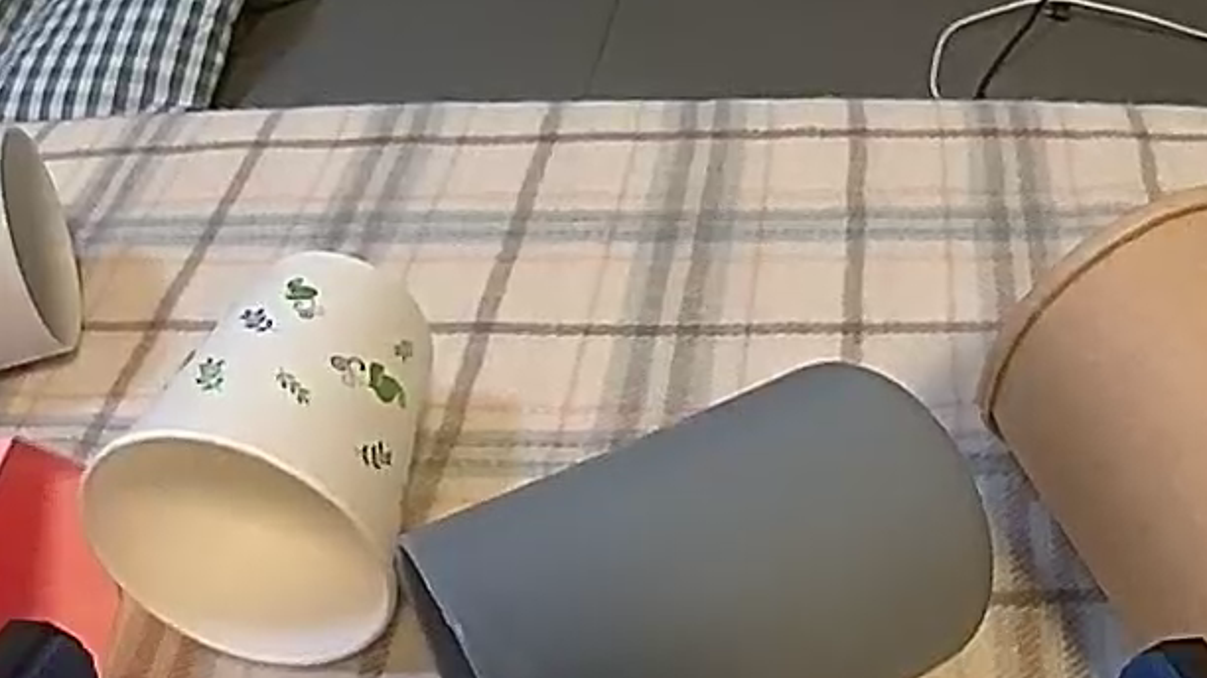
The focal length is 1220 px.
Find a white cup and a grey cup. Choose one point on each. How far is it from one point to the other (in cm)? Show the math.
White cup: at (243, 513), depth ≈ 27.3 cm
Grey cup: at (671, 611), depth ≈ 19.9 cm
Offset across the image ≈ 9.7 cm
Depth offset = 27.3 − 19.9 = 7.4 cm
Total distance = √(offset across the image² + depth offset²) = √(9.7² + 7.4²) = 12.2 cm
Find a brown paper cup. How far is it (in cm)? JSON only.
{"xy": [1186, 397], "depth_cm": 21.8}
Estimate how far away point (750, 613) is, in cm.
20.2
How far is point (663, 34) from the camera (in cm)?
84.9
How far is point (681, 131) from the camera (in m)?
0.415
